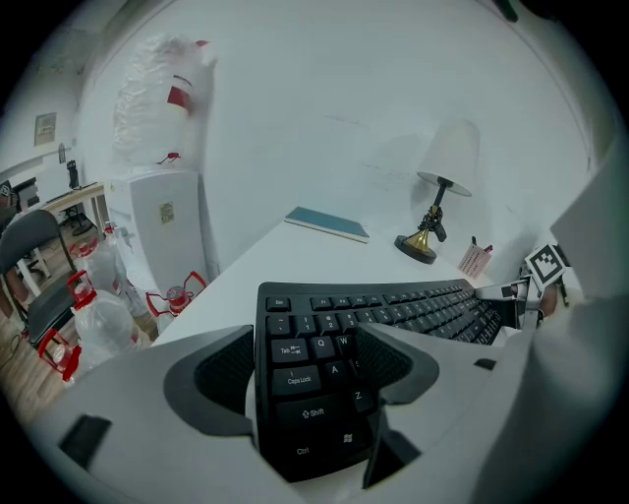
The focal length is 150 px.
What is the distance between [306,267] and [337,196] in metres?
0.316

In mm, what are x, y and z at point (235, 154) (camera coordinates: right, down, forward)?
(-275, -342, 427)

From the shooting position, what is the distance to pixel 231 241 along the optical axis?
0.583 m

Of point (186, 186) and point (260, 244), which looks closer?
point (260, 244)

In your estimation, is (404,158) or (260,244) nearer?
(260,244)

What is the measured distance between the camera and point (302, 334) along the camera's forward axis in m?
0.094

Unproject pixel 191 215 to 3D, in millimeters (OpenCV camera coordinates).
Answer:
(-498, -150, 492)

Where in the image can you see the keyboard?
(393, 310)

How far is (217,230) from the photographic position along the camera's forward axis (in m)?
0.571

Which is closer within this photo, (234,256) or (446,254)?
(446,254)

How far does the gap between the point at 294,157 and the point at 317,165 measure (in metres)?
0.080

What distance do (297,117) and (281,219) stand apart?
0.334 metres

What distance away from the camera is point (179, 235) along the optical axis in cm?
45.9

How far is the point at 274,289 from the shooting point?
0.116 metres

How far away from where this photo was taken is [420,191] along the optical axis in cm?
39.7

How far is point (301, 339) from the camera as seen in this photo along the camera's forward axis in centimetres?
9.1

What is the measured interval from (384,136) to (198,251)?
2.816ft

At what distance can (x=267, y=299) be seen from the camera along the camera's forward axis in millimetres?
108
